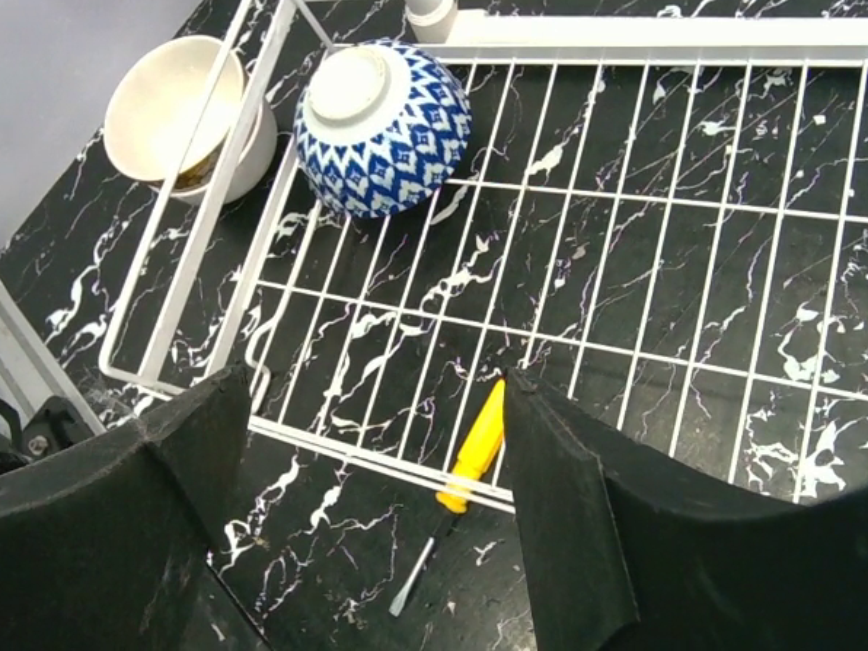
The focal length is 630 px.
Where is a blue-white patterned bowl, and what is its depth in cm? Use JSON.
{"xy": [383, 115], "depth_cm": 35.2}
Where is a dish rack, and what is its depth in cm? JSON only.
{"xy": [495, 45], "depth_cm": 41.6}
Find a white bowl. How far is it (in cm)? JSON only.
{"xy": [152, 108], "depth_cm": 47.0}
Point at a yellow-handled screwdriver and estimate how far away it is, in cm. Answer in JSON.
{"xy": [482, 443], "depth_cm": 35.6}
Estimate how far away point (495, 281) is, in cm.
39.9
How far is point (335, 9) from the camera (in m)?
0.522
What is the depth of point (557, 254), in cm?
39.0
